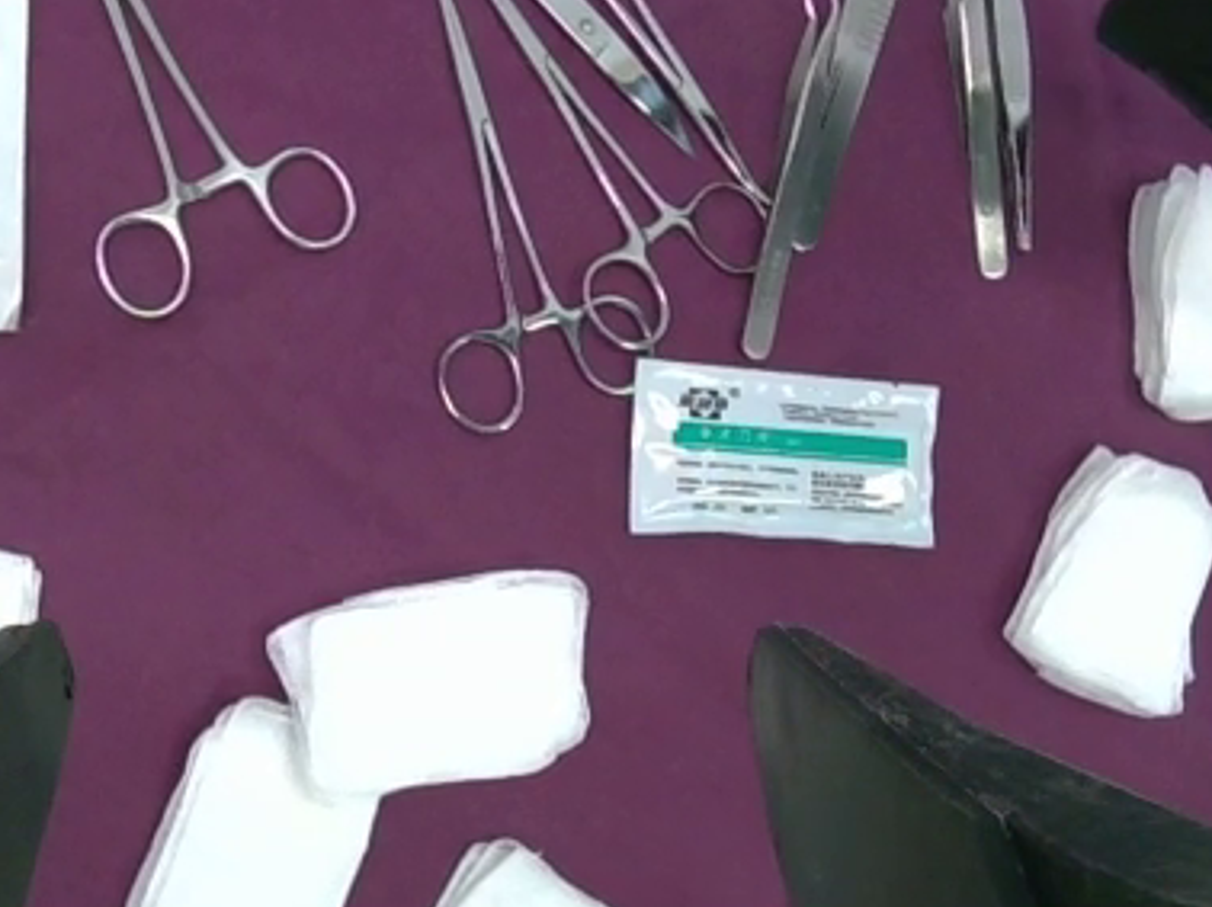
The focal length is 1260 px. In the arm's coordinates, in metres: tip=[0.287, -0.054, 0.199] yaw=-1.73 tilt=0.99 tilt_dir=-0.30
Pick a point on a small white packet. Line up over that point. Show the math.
Small white packet: at (783, 450)
Going straight down, the gripper lands at: (299, 631)
Offset right in the picture ≈ 0.138 m
Offset up in the picture ≈ 0.049 m
Picture right, in the arm's axes = (cos(yaw), sin(yaw)) = (cos(-1.73), sin(-1.73)) = (-0.159, -0.987)
Picture up, in the arm's axes = (-sin(yaw), cos(yaw)) = (0.987, -0.159)
Move = offset right × picture right + offset up × picture up = 0.138 × (-0.159, -0.987) + 0.049 × (0.987, -0.159) = (0.026, -0.144) m
Target = tip + move = (0.287, -0.054) + (0.026, -0.144) = (0.313, -0.198) m
Length of the move = √(0.026² + (-0.144)²) = 0.146 m
Already lined up (within 0.02 m)? 0.146 ≥ 0.02, so no
